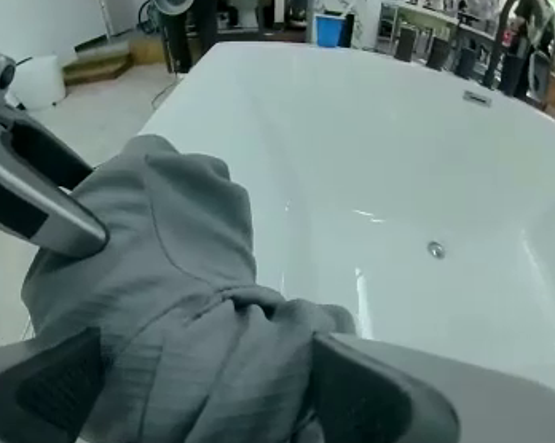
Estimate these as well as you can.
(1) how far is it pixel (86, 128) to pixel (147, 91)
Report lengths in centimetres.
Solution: 66.1 centimetres
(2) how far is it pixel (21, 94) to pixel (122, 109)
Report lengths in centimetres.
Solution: 132.2 centimetres
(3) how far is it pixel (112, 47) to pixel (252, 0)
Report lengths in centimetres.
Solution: 177.4 centimetres
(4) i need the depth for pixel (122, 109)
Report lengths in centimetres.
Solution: 146.8 centimetres
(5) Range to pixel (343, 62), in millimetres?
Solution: 521 millimetres
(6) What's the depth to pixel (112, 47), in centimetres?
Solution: 205.5 centimetres
